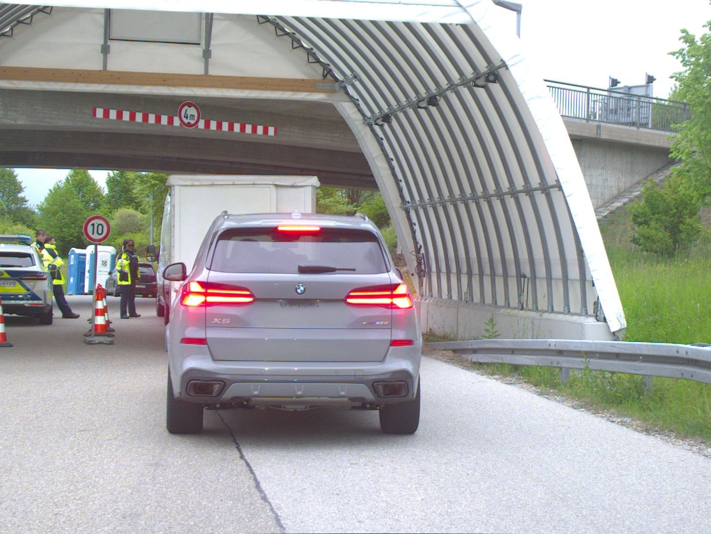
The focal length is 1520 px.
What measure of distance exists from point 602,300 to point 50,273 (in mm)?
11621

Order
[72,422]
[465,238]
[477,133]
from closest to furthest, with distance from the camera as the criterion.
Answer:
1. [72,422]
2. [477,133]
3. [465,238]

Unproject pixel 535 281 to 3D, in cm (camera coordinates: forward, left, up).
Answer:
(2366, -280, -22)

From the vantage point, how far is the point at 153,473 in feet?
32.7

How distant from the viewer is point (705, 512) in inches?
344

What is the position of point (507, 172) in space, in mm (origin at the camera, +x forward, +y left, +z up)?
(23360, -2338, 1438)

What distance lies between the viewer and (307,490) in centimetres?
942

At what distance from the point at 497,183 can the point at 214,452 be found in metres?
13.7

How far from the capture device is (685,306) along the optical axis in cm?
2067

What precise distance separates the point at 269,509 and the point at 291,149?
4214 cm

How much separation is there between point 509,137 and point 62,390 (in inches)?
370

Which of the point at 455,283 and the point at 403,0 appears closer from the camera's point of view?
the point at 403,0

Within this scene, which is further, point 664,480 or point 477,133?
point 477,133

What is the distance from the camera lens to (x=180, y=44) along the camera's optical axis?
94.6 feet

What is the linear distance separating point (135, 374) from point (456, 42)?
778 centimetres

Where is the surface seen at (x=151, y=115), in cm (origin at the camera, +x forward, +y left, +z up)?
(4134, 554, 408)

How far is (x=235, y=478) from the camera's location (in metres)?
9.86

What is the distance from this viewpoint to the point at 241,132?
43227 millimetres

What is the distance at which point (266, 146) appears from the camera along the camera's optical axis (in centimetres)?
4993

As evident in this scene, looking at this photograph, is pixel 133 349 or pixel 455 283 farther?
pixel 455 283

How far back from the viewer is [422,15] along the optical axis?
19.4 meters

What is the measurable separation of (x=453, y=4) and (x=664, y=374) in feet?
24.1

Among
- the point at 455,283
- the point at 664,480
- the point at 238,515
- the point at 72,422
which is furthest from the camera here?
the point at 455,283
